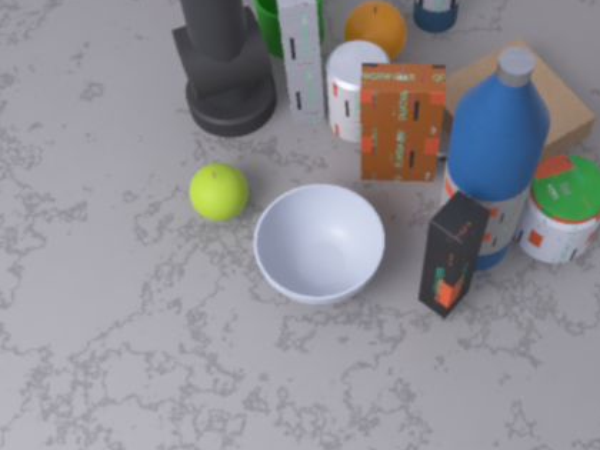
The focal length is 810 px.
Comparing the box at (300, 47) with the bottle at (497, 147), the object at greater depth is the box.
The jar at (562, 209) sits 84.4 cm from the camera.
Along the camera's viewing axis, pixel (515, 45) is 103.7 cm out.
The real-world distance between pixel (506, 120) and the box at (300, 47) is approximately 29.8 cm.
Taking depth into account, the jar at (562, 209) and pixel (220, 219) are 38.4 cm apart.
